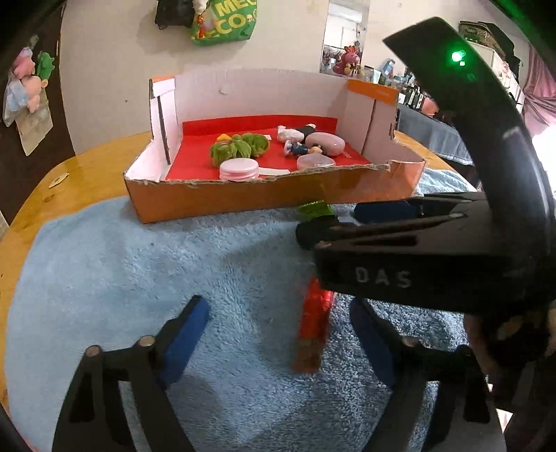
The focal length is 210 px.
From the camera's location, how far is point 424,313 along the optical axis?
118 mm

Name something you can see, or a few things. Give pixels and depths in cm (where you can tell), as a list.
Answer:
- blue rug (139, 278): 12.1 cm
- desk (87, 167)

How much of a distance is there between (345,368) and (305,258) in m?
0.076

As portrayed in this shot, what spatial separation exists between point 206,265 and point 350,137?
0.953 ft

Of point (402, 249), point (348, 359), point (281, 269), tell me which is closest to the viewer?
point (402, 249)

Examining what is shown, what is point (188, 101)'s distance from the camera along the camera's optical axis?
0.801 feet

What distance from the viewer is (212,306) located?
4.55 inches

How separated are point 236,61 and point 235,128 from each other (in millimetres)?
1051

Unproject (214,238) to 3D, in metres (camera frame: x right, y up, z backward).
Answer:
(-0.047, 0.002, -0.150)

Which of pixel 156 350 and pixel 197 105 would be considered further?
pixel 197 105

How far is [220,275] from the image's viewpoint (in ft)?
0.425

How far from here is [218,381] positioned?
3.45 inches

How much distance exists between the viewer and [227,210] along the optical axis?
166 millimetres

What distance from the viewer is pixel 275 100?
0.278 meters

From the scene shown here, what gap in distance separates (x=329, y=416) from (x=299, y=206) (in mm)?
153

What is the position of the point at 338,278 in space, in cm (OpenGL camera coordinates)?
(2.2, -1.4, -7.7)

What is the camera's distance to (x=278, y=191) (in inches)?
5.97

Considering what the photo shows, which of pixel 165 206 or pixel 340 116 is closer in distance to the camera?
pixel 165 206
